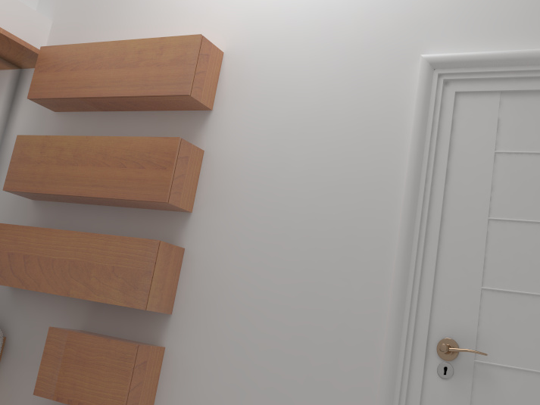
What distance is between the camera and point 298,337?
2211 mm

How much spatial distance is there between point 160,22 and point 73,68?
1.36ft

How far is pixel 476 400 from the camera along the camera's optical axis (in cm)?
191

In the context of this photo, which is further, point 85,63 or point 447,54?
point 85,63

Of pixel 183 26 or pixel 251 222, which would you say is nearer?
pixel 251 222

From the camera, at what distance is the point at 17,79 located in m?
3.20

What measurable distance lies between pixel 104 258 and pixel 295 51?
104 cm

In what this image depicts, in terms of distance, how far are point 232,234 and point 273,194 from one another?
0.21m

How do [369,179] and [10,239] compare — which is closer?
[369,179]

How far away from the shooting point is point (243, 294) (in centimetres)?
235

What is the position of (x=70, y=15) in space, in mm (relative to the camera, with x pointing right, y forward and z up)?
(-939, 3148, 882)

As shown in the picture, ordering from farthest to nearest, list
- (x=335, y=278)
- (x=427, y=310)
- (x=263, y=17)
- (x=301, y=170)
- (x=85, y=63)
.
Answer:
(x=85, y=63), (x=263, y=17), (x=301, y=170), (x=335, y=278), (x=427, y=310)

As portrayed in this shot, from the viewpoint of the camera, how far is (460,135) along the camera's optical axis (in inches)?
83.1

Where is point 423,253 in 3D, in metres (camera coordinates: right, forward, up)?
(0.47, 2.07, -0.16)

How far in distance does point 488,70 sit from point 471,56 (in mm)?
70

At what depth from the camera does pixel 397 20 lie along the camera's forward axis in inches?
91.3

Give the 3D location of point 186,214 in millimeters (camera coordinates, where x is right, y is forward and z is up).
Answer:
(-314, 2544, -45)

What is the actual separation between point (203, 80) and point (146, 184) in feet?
1.48

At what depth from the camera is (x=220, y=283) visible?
2402 mm

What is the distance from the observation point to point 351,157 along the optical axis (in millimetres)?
2277

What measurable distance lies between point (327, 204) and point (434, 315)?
20.3 inches

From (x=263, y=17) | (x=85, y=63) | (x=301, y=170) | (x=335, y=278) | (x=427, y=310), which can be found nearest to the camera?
(x=427, y=310)

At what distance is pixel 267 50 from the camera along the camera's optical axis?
101 inches
